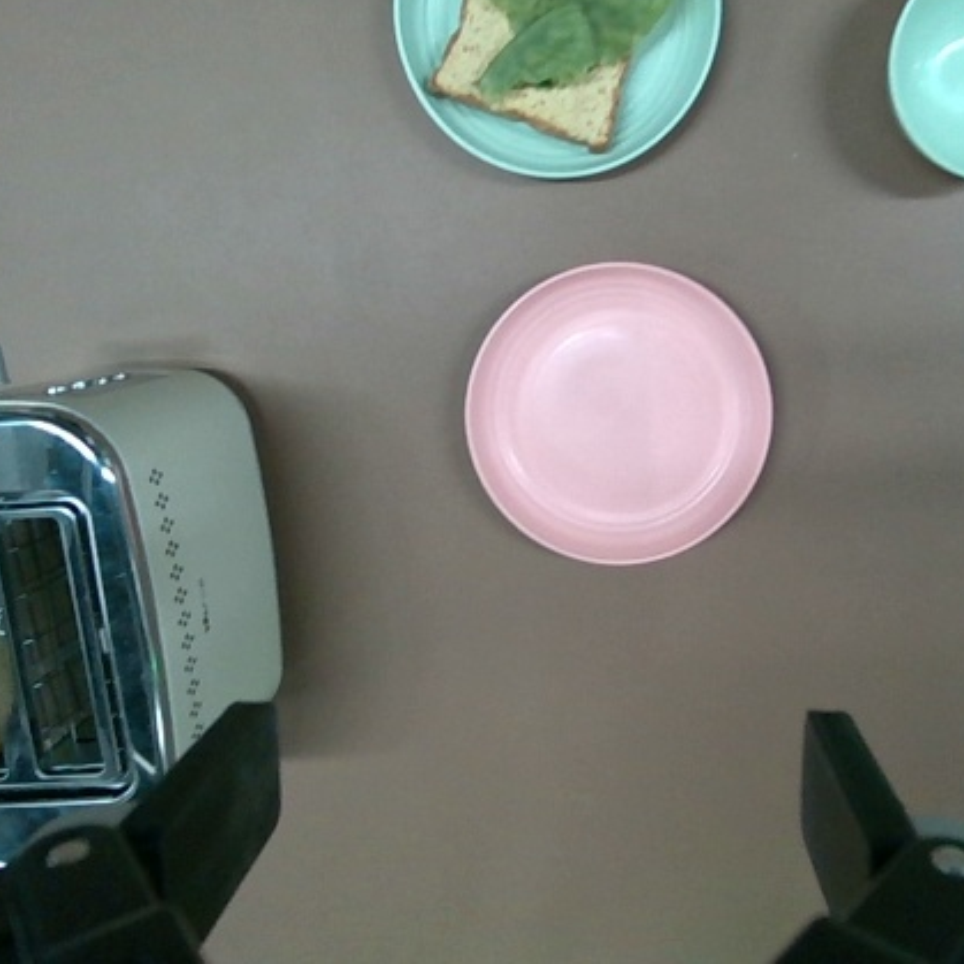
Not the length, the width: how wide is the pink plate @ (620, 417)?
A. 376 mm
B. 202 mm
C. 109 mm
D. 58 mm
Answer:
B.
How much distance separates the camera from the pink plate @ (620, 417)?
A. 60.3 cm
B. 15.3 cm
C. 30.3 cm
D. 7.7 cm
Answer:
A.
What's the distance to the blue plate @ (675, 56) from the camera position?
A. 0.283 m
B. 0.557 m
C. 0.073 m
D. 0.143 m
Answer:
B.
